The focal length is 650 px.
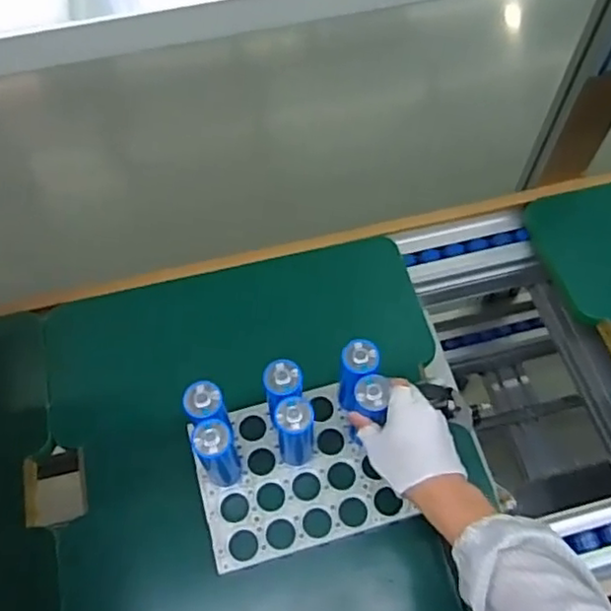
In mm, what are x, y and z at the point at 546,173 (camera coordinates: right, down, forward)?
(363, -198, 981)

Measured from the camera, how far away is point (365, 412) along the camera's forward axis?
0.67 meters

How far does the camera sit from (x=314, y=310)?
37.39 inches

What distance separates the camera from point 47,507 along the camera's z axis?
0.78 metres

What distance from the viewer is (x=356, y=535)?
29.36 inches

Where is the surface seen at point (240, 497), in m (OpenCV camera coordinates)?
(-0.075, 0.222, 0.754)

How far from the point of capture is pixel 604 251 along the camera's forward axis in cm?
95.1

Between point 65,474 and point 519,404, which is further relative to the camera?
point 519,404

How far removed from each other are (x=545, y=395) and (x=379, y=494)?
2.494 ft

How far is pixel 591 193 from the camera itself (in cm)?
99.0

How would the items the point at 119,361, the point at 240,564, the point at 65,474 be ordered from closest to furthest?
the point at 240,564, the point at 65,474, the point at 119,361

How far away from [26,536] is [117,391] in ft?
0.67

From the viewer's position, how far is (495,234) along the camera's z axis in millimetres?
993

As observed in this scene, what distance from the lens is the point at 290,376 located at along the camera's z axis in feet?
2.23

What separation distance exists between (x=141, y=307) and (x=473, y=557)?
0.58 m

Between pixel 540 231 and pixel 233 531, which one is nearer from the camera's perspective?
pixel 233 531

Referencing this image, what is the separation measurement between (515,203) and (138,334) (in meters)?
0.60

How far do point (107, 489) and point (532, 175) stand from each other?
757 millimetres

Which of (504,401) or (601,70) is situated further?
(504,401)

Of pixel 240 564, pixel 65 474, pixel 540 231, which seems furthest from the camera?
pixel 540 231

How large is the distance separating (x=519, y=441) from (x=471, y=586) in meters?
0.83

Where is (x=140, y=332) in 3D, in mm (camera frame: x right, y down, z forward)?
(-233, 38, 918)

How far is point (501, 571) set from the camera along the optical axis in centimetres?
54.0
